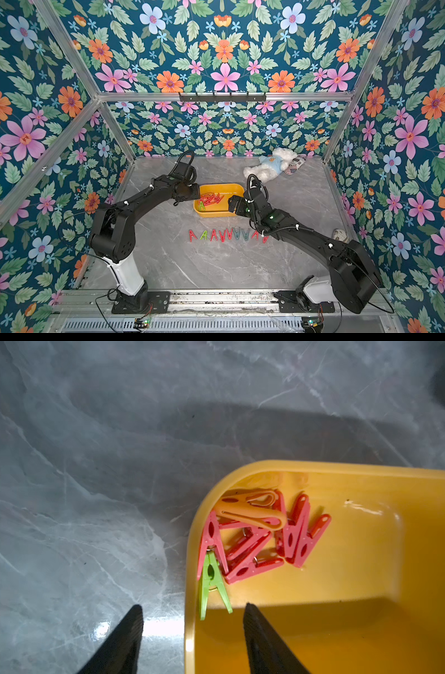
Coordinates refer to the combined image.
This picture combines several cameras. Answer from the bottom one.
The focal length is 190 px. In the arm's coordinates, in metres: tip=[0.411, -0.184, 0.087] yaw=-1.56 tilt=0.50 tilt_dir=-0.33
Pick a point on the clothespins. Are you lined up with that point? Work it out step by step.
Clothespins: pixel (242, 568)
Spot straight below the gripper: (197, 612)
Error right in the picture ≈ 0.051 m
Error up in the picture ≈ -0.001 m
Picture right, in the arm's axes = (cos(yaw), sin(yaw)) = (cos(-1.56), sin(-1.56)) = (0.011, -1.000)
Picture up, in the arm's axes = (-sin(yaw), cos(yaw)) = (1.000, 0.011)
Move = error right · picture right + error up · picture up = 0.051 · (0.011, -1.000) + (-0.001) · (1.000, 0.011) = (0.000, -0.051) m
Target = tip + move = (0.411, -0.184) + (0.000, -0.051) = (0.411, -0.235) m
Distance to move = √(0.000² + (-0.051)²) = 0.051 m
Lined up (within 0.02 m)? 0.051 ≥ 0.02, so no
